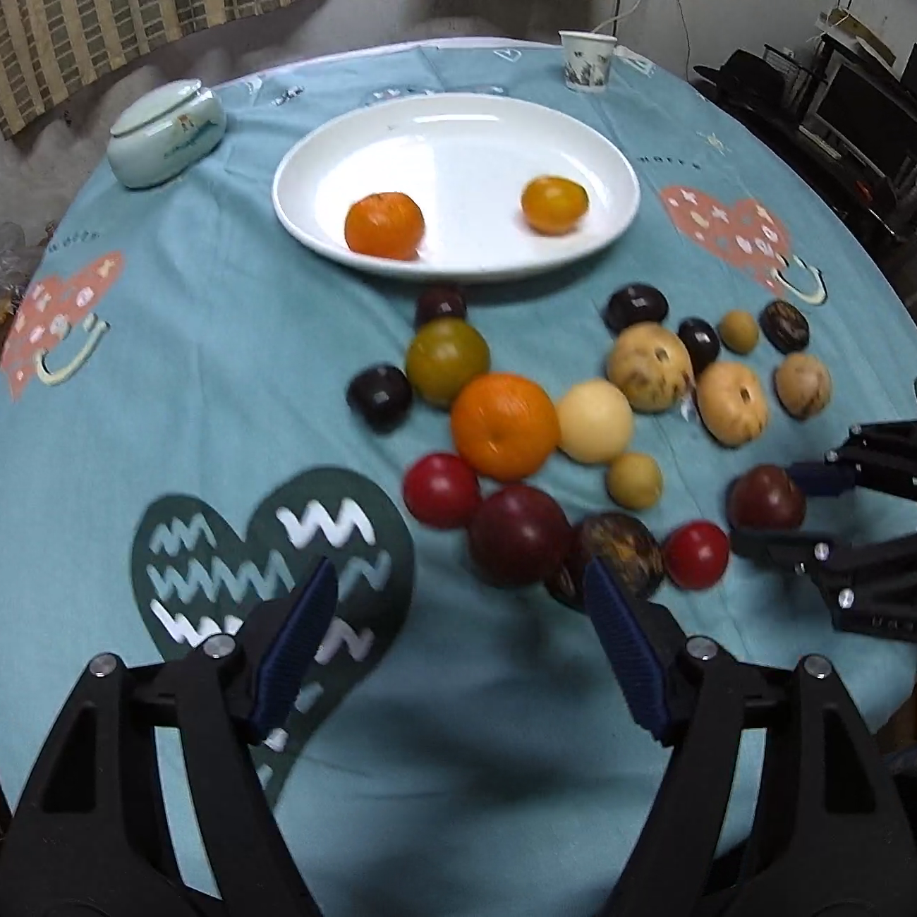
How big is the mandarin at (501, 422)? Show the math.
Actual size ≈ 4.4 cm
Edge pixels: (466, 387), (542, 463)
Size in the image = √((542 - 466)² + (463 - 387)²) = 107 px
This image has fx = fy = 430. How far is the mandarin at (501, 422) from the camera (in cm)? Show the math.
Depth = focal length · actual size / size in the image = 430 · 4.4 / 107 = 17.7 cm
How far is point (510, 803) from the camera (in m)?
0.133
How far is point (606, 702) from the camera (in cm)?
15.1
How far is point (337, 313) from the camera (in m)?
0.226
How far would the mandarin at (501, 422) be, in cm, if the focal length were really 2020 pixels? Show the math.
Depth = focal length · actual size / size in the image = 2020 · 4.4 / 107 = 83.1 cm
